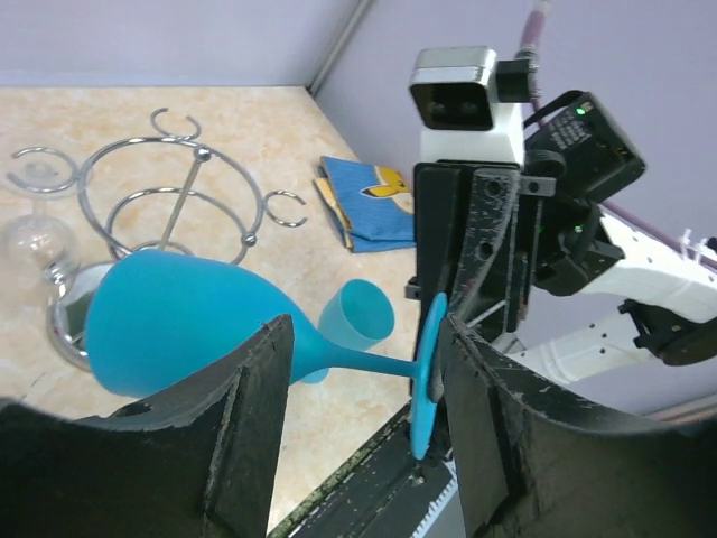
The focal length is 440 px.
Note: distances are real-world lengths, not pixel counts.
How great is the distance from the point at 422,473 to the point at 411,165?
0.644 meters

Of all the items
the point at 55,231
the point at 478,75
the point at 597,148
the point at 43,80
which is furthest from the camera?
the point at 43,80

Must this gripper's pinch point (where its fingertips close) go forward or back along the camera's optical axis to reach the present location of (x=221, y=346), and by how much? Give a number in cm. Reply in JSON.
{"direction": "forward", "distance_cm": 3.8}

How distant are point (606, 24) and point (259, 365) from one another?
824 mm

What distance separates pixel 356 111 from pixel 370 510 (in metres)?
0.841

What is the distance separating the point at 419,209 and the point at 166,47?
0.724 meters

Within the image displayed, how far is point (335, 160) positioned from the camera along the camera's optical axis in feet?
2.953

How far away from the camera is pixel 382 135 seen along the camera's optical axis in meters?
1.021

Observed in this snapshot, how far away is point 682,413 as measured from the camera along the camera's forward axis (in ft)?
2.526

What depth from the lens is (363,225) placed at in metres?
0.851

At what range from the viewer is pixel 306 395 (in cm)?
61.8

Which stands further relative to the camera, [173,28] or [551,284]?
[173,28]

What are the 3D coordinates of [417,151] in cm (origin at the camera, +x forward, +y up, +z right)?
(97.7, 26.3, 11.9)

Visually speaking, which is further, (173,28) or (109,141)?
(173,28)

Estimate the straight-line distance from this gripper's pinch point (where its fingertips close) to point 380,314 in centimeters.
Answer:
41.5

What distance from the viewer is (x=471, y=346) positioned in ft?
0.366

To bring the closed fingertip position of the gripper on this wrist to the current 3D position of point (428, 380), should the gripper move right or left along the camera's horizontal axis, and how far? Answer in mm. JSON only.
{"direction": "right", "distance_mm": 29}

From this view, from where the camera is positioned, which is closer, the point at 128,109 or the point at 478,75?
the point at 478,75

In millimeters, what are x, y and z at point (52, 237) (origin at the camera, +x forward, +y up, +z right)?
(398, 30, -287)

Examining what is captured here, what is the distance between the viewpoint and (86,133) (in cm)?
64.6

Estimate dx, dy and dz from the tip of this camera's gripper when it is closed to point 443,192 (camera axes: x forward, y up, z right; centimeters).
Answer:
(8.8, 6.1, 4.2)

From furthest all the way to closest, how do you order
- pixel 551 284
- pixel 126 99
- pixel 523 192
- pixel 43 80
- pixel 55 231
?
1. pixel 126 99
2. pixel 43 80
3. pixel 55 231
4. pixel 551 284
5. pixel 523 192

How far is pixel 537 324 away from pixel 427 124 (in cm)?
78.1

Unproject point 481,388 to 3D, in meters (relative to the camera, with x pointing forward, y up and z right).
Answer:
(0.093, -0.025, 0.025)

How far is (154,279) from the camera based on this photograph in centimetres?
19.8

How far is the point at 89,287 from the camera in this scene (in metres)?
0.517

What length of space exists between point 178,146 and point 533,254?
658 millimetres
